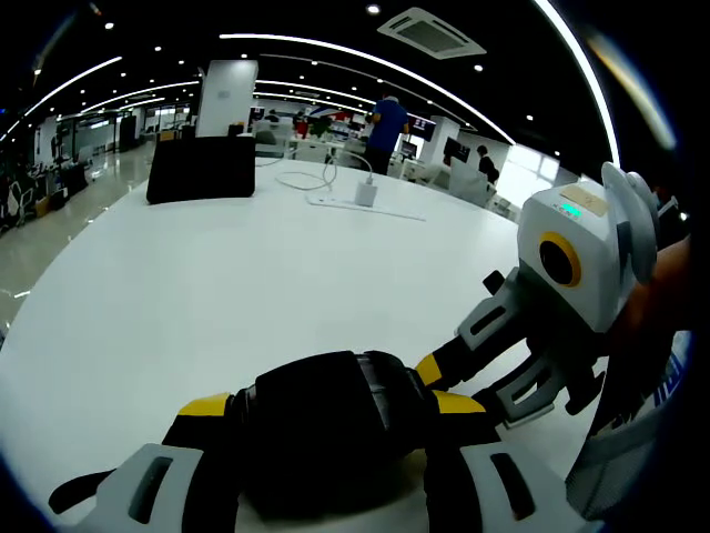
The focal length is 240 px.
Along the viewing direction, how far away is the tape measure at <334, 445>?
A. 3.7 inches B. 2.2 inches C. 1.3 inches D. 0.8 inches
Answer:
B. 2.2 inches
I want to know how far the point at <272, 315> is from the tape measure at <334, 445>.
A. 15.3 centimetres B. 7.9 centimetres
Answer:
A. 15.3 centimetres
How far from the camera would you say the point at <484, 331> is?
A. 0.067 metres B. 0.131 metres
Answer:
B. 0.131 metres
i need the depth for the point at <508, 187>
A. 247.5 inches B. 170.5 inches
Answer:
B. 170.5 inches
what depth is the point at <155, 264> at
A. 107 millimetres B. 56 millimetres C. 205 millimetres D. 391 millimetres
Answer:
C. 205 millimetres
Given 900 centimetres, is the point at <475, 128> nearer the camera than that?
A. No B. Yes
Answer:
B. Yes
